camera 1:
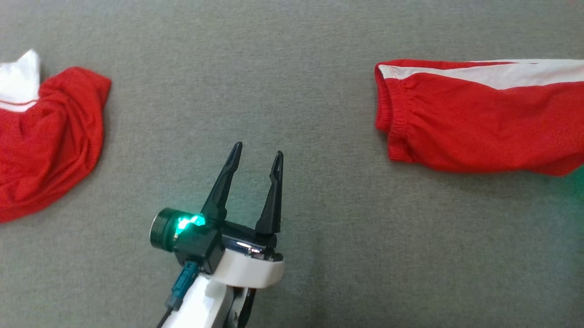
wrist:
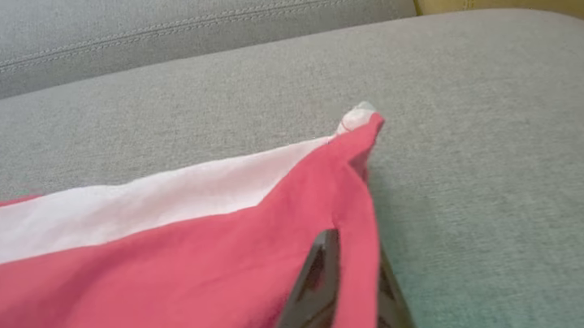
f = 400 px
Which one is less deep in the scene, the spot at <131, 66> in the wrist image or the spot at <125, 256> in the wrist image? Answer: spot at <125, 256> in the wrist image
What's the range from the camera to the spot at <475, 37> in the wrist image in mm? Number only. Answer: 262
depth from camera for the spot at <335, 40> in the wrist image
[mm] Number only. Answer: 283
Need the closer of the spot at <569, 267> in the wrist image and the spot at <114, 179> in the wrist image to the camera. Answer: spot at <569, 267> in the wrist image
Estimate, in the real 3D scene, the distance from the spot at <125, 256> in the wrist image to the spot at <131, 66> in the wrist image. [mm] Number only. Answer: 341
